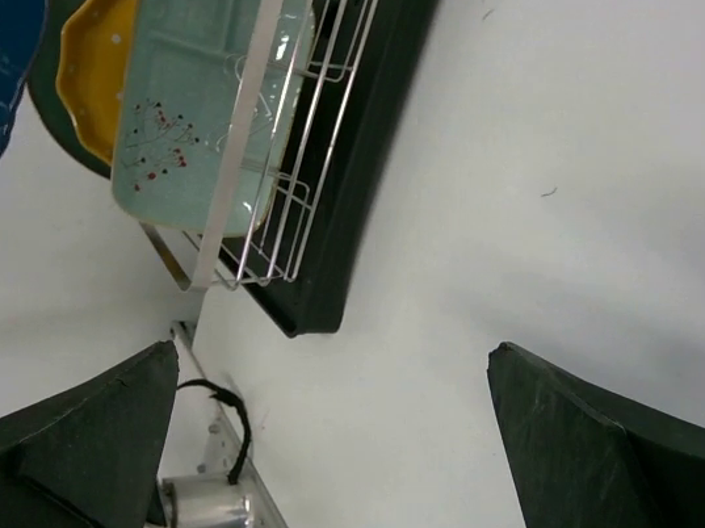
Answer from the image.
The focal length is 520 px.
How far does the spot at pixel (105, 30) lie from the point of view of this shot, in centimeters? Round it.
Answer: 47 cm.
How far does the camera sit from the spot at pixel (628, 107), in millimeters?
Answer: 269 mm.
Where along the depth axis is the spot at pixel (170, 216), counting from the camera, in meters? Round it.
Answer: 0.44 m.
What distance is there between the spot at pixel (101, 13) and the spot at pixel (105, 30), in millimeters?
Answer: 14 mm.
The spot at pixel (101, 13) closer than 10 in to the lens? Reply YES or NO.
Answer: NO.
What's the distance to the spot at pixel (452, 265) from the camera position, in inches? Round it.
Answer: 14 in.
